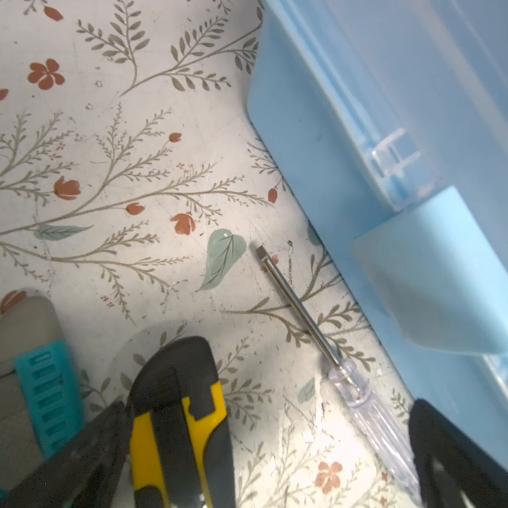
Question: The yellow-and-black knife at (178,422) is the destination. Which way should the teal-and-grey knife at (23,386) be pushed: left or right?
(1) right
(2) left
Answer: 1

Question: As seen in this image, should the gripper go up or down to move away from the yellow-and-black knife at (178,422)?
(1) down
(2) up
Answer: 2

